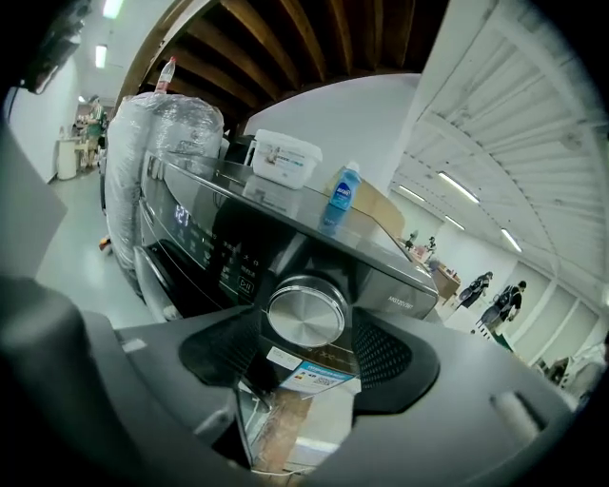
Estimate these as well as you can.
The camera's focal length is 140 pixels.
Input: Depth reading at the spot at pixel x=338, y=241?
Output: roughly 11.1 cm
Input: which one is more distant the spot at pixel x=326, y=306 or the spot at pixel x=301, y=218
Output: the spot at pixel x=301, y=218
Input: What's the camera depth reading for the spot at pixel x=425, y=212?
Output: roughly 477.0 cm
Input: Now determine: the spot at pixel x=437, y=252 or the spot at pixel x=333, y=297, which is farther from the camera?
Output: the spot at pixel x=437, y=252
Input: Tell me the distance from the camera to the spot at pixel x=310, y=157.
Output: roughly 28.1 cm
